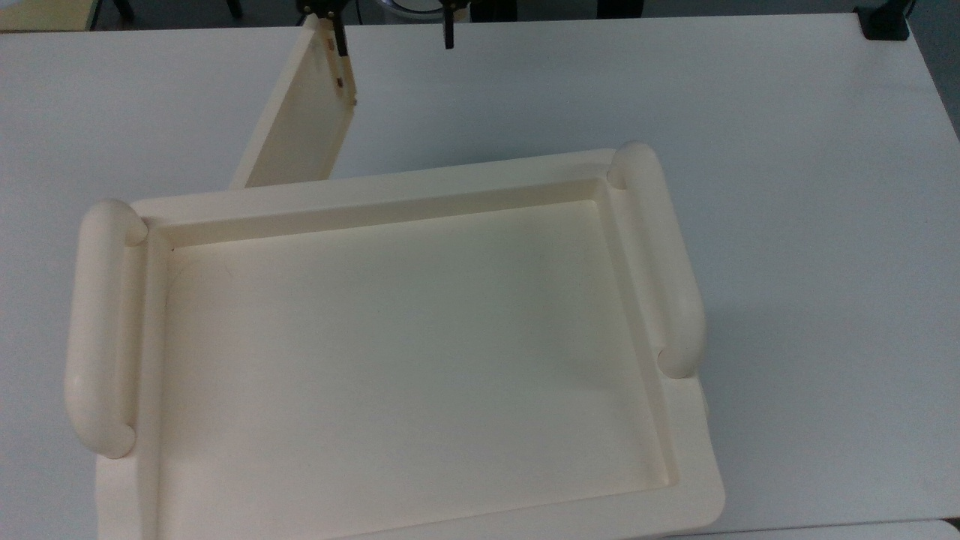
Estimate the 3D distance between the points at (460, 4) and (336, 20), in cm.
10.4
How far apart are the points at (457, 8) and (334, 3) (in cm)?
10.0
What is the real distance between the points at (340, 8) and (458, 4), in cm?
9.7
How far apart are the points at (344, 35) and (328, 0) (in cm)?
3.2
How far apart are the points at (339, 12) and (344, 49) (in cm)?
3.7
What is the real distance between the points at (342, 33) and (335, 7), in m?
0.025
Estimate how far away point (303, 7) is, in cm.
53.7
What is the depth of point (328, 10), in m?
0.543
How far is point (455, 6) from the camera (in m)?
0.553
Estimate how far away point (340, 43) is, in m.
0.571
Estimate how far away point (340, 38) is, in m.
0.567
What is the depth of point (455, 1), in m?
0.550
